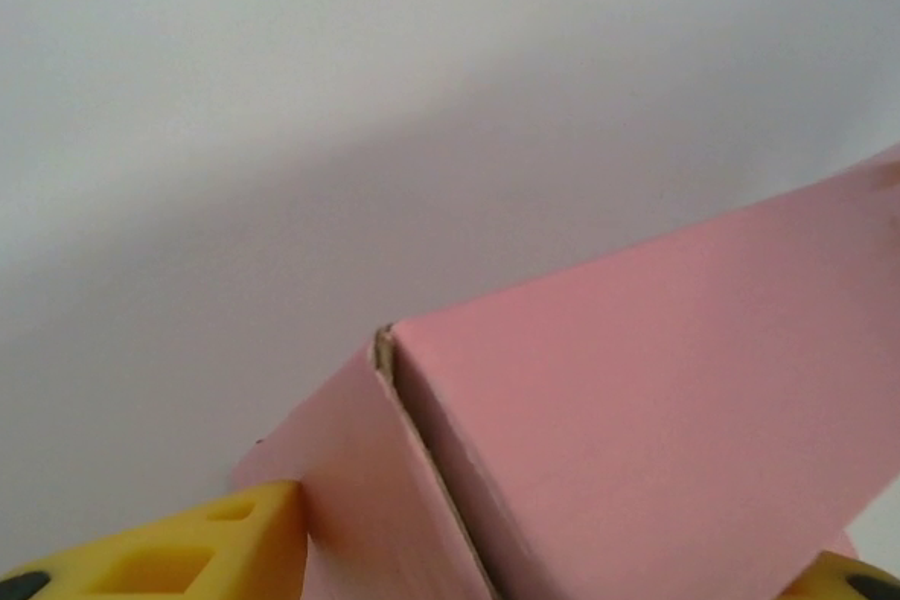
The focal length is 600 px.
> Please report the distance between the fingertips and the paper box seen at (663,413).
3.8 cm
